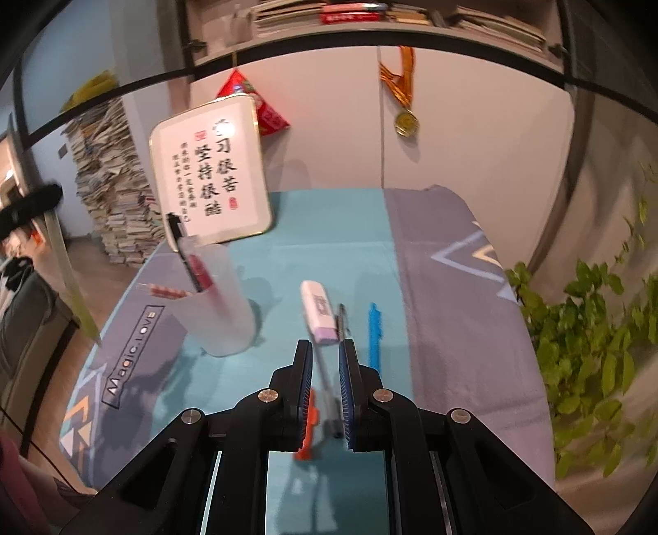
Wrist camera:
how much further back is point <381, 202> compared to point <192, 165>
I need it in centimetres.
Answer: The range offset of point <381, 202> beyond point <192, 165> is 9.1 cm.
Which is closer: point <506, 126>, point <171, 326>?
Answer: Of point <506, 126> and point <171, 326>, the camera is closer to point <171, 326>.
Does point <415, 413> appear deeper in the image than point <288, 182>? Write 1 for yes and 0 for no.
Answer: 0
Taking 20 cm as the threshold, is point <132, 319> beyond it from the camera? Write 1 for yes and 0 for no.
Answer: 1
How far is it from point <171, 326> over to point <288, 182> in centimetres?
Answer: In the real scene, point <171, 326> and point <288, 182> are separated by 52.6 cm, point to point.
